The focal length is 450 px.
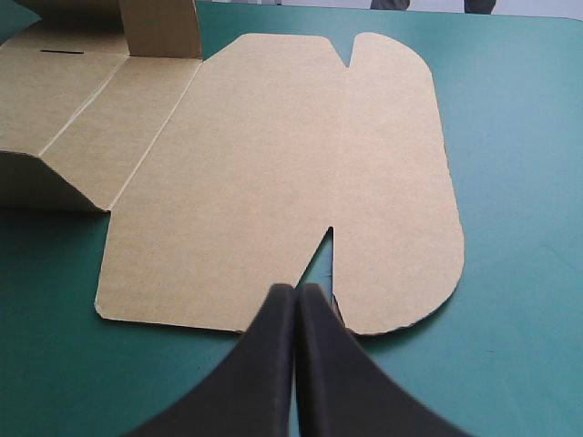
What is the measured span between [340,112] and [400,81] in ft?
0.324

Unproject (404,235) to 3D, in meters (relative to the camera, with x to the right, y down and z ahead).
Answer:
(0.087, 0.029, 0.346)

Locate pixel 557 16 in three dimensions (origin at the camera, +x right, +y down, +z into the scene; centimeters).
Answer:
(39.5, -26.7, 67.1)

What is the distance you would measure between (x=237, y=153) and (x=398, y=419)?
1.227ft

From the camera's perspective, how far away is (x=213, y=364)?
271mm

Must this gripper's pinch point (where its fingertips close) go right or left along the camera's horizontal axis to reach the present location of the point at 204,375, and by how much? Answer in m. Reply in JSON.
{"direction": "left", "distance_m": 0.052}

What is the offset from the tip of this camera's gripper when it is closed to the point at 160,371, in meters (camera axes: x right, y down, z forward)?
(-0.078, 0.071, 0.146)

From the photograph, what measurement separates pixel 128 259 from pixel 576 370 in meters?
0.299

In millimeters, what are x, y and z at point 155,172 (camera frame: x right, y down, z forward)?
(-121, -22, 403)

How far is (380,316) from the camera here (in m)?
0.294

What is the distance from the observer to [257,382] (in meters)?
0.074

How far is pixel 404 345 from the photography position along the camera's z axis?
28.1 cm

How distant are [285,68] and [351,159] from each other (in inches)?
7.46

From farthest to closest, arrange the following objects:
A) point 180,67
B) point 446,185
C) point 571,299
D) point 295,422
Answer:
point 180,67 > point 446,185 > point 571,299 > point 295,422

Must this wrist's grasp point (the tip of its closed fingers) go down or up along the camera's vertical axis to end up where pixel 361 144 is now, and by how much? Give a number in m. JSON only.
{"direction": "up", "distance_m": 0.083}

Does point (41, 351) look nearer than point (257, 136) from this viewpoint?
Yes

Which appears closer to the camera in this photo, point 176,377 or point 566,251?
point 176,377

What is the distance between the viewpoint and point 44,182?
1.051ft

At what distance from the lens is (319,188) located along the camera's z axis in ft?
1.274

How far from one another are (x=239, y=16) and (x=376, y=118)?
0.322 m

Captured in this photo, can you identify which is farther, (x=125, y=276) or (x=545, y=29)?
(x=545, y=29)

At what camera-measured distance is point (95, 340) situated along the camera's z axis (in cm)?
28.3

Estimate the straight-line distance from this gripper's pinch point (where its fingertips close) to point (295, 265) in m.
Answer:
0.204

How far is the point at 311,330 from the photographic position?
93 millimetres

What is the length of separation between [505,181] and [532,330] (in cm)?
14.8

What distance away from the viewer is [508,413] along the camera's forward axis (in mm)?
250

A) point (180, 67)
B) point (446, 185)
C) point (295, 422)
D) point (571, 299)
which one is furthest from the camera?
point (180, 67)
